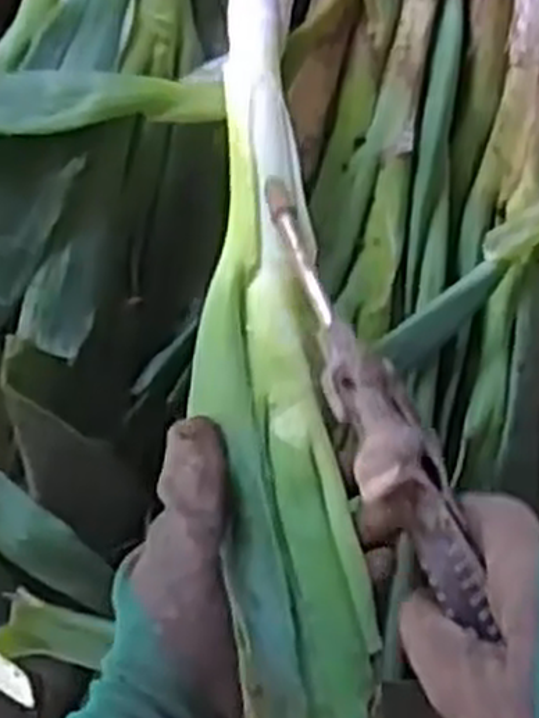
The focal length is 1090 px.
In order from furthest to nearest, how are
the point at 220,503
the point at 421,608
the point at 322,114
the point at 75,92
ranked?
the point at 322,114 > the point at 75,92 > the point at 220,503 > the point at 421,608

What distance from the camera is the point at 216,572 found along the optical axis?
1.456ft

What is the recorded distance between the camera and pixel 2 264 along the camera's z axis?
1.789 feet

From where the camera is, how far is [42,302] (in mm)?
549

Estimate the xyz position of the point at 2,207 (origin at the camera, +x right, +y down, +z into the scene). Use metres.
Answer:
(-0.134, -0.076, 0.545)

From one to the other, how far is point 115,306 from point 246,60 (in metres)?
0.147

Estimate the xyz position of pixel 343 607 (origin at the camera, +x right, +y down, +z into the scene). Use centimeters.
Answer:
(3.2, 10.6, 47.2)

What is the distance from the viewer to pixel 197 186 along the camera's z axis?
596 mm

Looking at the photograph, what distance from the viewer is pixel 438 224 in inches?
24.35

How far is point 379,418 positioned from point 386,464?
0.090 ft

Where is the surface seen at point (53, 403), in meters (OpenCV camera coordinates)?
(-0.110, 0.023, 0.560)

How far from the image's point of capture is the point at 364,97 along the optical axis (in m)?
0.619

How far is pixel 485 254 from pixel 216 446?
0.730 ft

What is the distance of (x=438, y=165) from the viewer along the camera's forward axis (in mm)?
618

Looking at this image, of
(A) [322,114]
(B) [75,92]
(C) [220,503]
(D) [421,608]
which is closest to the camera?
(D) [421,608]

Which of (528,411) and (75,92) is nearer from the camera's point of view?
(75,92)

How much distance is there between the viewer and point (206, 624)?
432 mm

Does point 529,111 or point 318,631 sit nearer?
point 318,631

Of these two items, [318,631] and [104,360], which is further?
[104,360]

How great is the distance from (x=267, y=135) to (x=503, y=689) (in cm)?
27.8

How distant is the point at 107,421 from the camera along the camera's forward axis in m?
0.593

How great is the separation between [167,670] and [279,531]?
0.270ft

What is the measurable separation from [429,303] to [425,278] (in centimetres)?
1.6
